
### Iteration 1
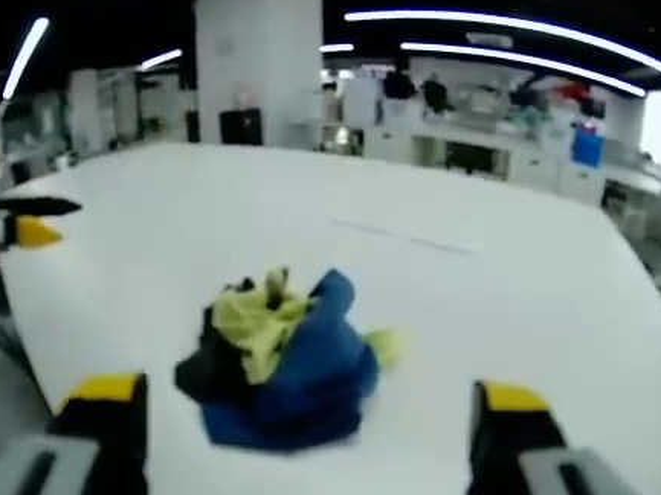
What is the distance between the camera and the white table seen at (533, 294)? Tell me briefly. The depth is 17 in.
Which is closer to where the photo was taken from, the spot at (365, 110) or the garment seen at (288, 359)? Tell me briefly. The garment seen at (288, 359) is the nearer one.
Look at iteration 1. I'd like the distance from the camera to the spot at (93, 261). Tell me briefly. Its depth is about 18 in.

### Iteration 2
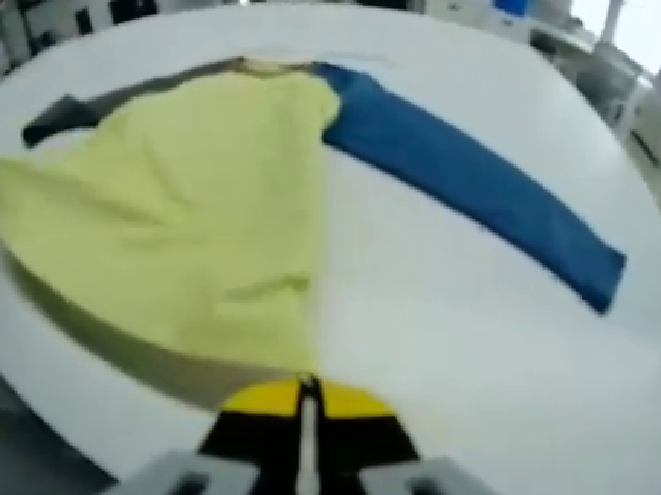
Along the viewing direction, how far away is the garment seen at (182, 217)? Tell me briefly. The camera is 7 in from the garment seen at (182, 217).
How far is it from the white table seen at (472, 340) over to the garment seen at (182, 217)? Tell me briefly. 8 in
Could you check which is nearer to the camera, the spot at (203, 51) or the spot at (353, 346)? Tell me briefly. The spot at (353, 346) sits closer.
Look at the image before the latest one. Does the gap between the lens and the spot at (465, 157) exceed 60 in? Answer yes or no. yes

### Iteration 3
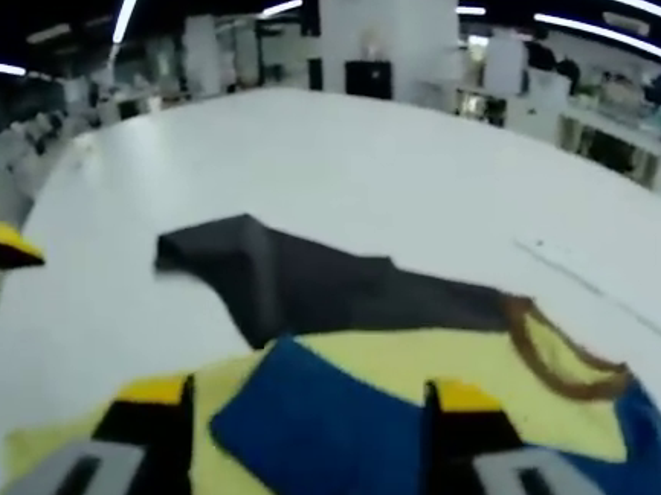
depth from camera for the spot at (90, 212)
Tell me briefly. 16 in, roughly.
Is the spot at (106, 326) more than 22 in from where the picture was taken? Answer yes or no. no

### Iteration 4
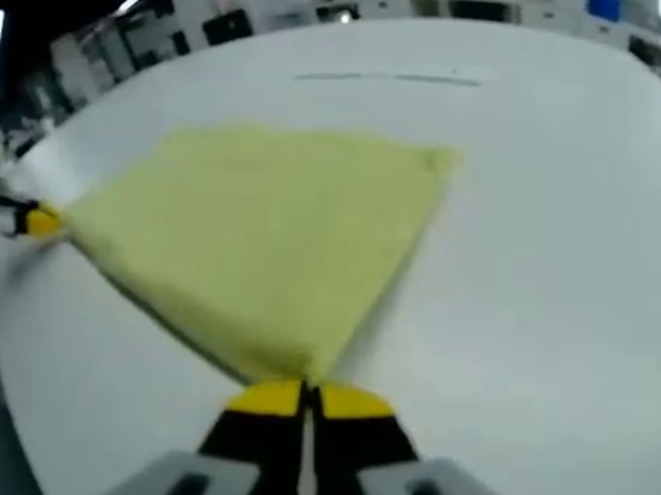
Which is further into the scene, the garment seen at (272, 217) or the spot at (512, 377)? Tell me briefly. It would be the garment seen at (272, 217).
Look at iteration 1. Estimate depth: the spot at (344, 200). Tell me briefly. Somewhere near 30 in.
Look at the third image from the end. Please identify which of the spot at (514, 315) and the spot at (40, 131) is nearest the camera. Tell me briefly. Closer: the spot at (514, 315)
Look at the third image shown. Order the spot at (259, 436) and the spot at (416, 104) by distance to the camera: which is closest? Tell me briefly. The nearer one is the spot at (259, 436).
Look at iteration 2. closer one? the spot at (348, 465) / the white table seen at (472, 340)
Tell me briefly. The spot at (348, 465), it seems.
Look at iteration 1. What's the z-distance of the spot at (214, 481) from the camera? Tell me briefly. Somewhere near 7 in.
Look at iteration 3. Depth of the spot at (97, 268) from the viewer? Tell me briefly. I'd say 12 in.
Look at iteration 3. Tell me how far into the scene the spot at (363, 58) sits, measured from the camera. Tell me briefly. Approximately 94 in.
